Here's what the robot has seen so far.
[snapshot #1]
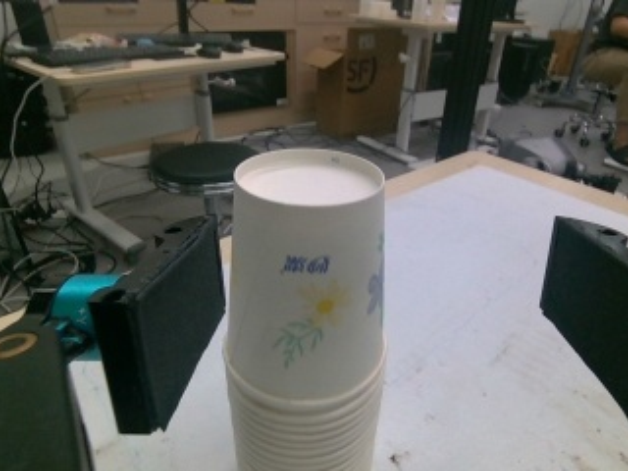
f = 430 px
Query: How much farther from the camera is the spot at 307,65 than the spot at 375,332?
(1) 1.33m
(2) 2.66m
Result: 2
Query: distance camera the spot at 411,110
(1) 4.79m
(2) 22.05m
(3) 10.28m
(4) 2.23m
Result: 4
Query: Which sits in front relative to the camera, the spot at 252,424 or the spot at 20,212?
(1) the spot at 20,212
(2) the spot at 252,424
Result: 2
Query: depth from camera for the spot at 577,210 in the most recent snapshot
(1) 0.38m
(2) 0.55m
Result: 2
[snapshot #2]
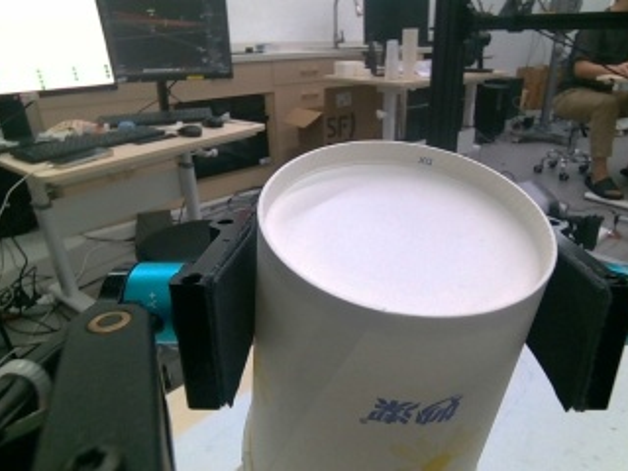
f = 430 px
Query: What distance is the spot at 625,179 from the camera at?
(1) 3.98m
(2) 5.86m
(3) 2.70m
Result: 3
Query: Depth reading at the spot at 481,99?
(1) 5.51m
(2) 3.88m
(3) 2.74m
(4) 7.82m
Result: 2
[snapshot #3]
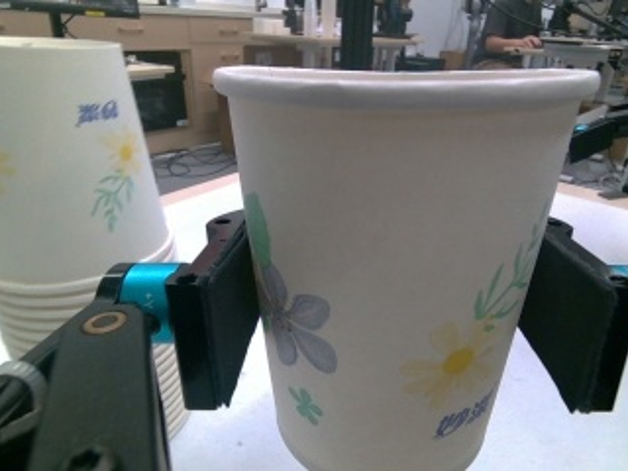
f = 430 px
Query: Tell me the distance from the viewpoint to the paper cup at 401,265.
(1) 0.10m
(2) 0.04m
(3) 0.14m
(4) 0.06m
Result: 4
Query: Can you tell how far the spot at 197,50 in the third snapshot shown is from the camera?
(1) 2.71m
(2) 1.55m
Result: 1
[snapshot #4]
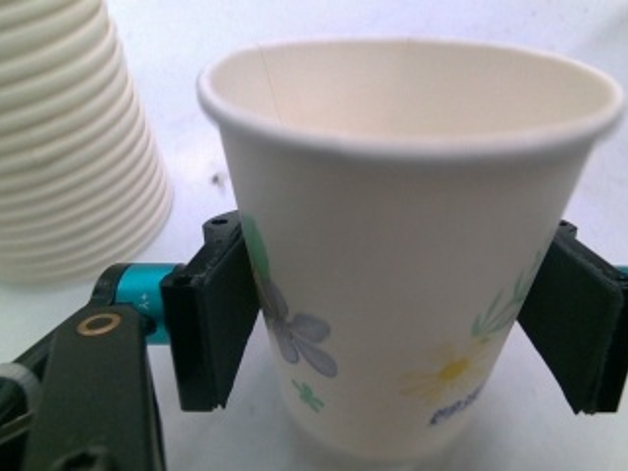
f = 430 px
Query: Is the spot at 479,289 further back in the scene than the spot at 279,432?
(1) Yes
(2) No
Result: 2
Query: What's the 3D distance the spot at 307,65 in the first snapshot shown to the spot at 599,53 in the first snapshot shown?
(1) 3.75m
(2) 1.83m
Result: 2
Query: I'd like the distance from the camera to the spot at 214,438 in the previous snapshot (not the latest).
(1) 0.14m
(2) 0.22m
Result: 2
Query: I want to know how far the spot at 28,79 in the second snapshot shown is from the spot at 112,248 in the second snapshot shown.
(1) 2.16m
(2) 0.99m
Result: 2
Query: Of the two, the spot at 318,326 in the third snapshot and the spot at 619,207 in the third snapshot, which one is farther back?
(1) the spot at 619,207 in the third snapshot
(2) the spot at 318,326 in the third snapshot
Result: 1
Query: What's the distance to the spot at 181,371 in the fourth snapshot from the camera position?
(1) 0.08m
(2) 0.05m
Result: 1
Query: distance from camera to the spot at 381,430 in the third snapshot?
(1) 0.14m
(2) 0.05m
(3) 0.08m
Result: 3
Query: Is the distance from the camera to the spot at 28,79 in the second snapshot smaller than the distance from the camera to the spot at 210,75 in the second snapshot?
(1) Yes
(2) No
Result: 1
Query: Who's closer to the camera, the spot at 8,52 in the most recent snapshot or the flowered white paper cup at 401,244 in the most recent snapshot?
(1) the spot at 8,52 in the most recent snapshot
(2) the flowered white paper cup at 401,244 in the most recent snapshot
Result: 2
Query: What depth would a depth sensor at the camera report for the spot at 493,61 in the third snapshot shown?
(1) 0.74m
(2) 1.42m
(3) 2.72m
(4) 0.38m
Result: 3
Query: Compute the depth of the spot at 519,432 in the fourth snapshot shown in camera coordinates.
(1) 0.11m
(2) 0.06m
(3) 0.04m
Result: 1
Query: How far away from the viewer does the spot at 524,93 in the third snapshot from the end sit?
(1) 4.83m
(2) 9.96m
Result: 1
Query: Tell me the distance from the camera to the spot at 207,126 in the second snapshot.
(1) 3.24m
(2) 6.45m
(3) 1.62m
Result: 3
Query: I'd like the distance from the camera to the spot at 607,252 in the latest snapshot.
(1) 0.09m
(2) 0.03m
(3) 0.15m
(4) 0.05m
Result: 3
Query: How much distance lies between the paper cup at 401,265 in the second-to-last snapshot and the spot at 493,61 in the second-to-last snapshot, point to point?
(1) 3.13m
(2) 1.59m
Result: 1
